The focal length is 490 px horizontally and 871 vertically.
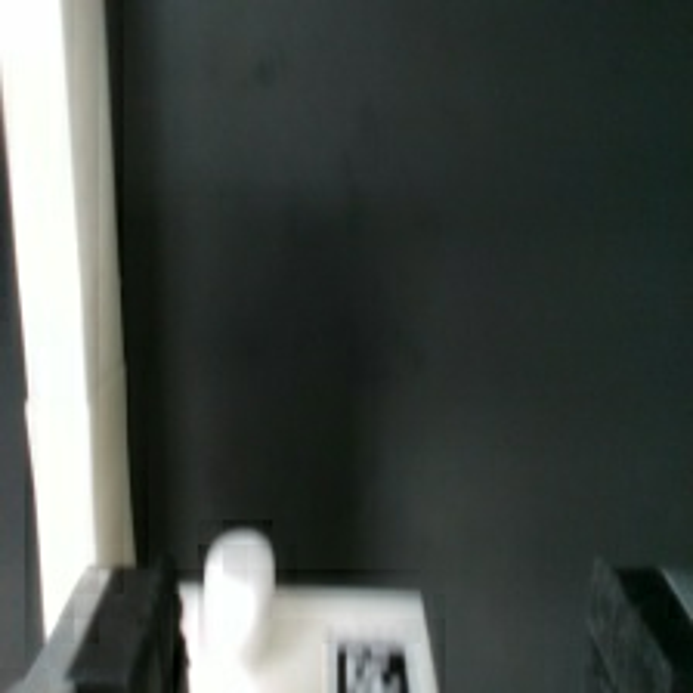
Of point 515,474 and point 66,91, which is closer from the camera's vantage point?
point 66,91

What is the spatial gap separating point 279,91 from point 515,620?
0.529 feet

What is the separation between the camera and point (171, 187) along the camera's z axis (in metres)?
0.188

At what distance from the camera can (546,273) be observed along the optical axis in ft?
0.643

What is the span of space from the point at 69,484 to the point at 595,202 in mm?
204

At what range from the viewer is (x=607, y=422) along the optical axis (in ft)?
0.674

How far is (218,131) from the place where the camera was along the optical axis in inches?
7.31

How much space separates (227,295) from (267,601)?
8.2 cm

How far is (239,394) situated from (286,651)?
2.94 inches

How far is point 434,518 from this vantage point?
209mm

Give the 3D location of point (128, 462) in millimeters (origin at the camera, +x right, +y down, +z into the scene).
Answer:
(-92, 28, 203)

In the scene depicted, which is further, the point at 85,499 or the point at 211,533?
the point at 211,533

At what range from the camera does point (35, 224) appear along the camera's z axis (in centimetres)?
15.9

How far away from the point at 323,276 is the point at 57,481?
103mm

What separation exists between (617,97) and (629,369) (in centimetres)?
6.2

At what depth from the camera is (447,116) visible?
18.7 centimetres

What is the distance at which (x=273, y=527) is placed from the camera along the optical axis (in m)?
0.209

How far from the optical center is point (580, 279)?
0.197 meters

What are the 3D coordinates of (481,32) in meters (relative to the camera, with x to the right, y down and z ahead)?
(0.048, -0.065, 0.183)

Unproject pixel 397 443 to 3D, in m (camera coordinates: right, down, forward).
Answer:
(0.019, 0.024, 0.205)
